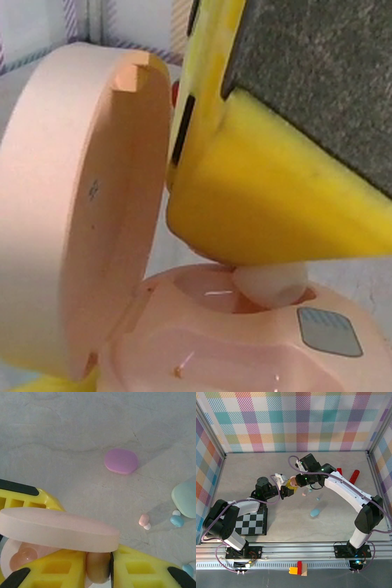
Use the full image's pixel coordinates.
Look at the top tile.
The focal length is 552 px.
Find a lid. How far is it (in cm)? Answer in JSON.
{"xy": [68, 219], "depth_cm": 4.9}
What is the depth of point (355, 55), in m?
0.061
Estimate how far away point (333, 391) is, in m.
0.063
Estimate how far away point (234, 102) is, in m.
0.061
